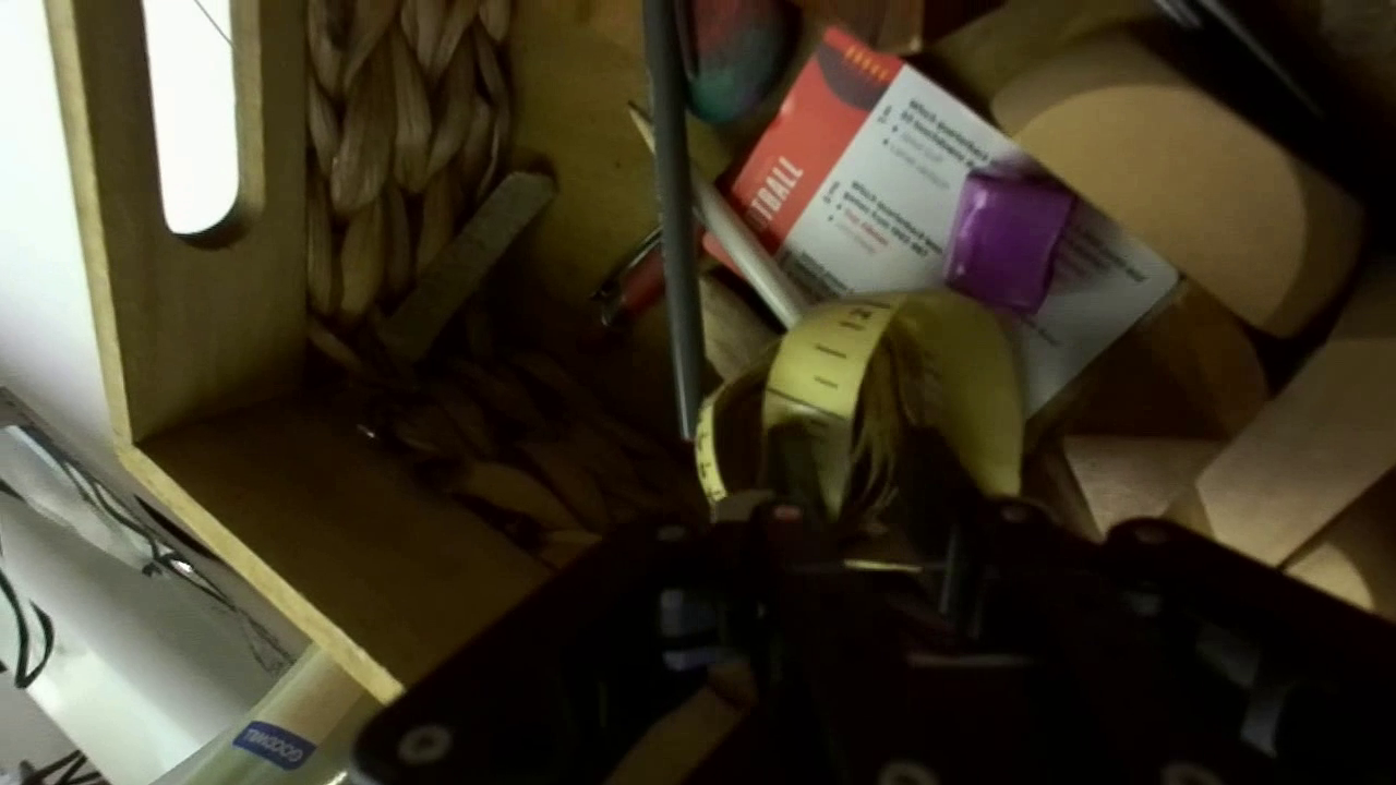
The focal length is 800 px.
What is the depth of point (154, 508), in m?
0.446
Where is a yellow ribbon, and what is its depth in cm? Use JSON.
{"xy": [830, 353], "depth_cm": 15.2}
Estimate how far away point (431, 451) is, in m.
0.212
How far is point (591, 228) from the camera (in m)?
0.234
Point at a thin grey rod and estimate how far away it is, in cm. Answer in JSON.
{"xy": [673, 219], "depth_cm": 18.8}
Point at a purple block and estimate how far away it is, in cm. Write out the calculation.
Location: (1008, 241)
Endpoints: (954, 216), (1061, 255)
Size in the image = √((1061 - 954)² + (255 - 216)²) = 114 px
True size ≈ 2.2 cm
Distance from the camera = focal length × true size / size in the image = 800 × 2.2 / 114 = 15.4 cm
